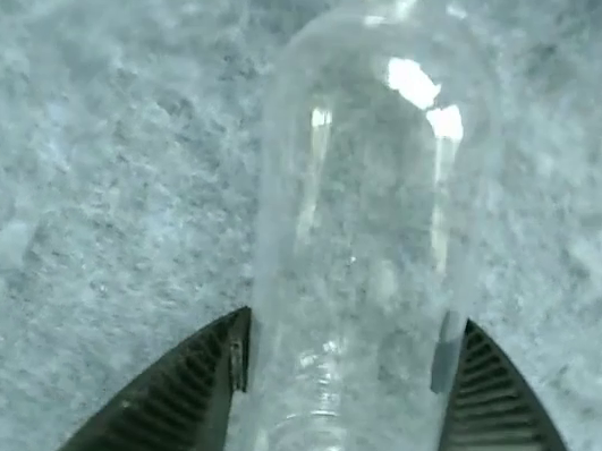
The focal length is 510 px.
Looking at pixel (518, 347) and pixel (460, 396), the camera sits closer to pixel (460, 396).
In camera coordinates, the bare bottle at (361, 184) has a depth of 0.108 m.
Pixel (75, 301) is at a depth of 0.121 m.
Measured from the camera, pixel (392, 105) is 0.104 m away.
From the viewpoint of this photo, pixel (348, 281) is 0.115 m away.
